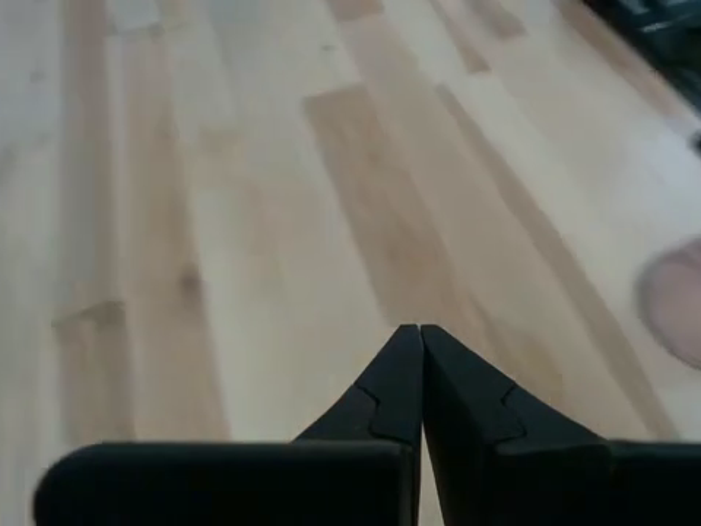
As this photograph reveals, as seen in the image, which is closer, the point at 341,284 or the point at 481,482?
the point at 481,482

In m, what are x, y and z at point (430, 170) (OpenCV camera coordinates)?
(0.049, -0.057, 0.290)

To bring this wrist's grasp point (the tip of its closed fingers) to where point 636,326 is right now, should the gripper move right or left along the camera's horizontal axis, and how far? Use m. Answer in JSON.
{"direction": "right", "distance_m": 0.124}

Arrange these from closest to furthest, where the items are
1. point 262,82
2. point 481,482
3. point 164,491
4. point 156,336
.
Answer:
1. point 164,491
2. point 481,482
3. point 156,336
4. point 262,82

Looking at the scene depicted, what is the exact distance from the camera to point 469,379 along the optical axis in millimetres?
76

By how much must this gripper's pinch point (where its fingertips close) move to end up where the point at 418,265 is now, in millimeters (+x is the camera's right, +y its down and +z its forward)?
(21, -19, 149)

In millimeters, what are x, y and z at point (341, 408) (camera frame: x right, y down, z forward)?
(-1, 21, 67)

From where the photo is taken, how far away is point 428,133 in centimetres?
30.6

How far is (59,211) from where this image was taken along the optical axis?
0.314m

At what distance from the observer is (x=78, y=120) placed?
35.9 centimetres

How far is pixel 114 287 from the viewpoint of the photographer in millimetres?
278

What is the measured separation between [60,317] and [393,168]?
210mm

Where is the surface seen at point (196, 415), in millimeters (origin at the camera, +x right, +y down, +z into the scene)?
(-74, 74, 233)

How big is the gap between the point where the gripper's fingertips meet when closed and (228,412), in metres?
0.153

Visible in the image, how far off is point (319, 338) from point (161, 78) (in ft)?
0.840

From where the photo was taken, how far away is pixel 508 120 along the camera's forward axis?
30.2cm

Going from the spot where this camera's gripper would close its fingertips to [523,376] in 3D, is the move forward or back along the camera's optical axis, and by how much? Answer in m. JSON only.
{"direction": "forward", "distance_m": 0.111}

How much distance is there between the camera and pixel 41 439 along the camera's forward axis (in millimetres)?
238

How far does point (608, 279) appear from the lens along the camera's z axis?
0.237 metres

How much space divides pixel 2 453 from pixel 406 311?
20.9 cm

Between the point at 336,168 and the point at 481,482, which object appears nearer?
the point at 481,482

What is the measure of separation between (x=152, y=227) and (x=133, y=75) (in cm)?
15.7

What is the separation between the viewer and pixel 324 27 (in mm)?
379

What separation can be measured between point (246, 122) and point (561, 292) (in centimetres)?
23.4

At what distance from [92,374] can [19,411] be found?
38mm

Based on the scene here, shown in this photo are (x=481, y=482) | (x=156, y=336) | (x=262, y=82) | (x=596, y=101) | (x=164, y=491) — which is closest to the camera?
(x=164, y=491)

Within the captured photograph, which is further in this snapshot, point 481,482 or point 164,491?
point 481,482
